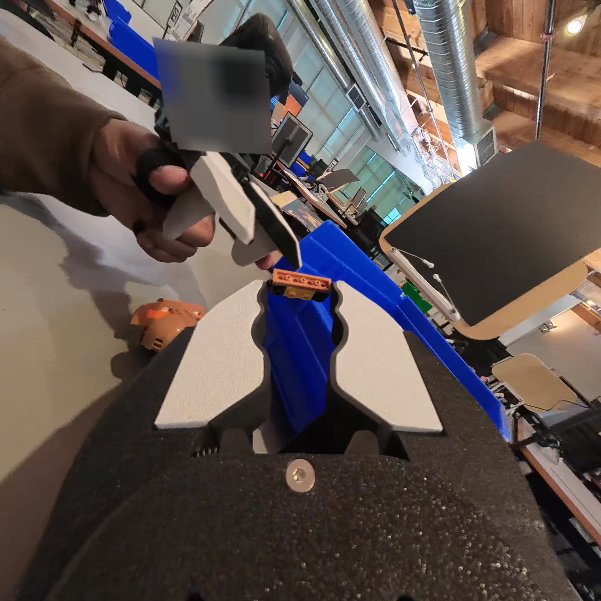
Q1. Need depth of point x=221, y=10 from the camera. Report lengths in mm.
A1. It's roughly 4781 millimeters from the lens.

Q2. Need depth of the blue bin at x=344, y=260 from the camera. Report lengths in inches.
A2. 11.8 inches.

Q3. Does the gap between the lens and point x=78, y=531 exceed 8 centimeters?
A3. nope

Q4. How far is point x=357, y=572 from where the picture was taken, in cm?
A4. 3.9 centimeters.

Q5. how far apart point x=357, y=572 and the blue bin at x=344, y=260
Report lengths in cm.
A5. Just about 28.0 centimeters.

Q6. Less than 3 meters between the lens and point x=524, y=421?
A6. yep

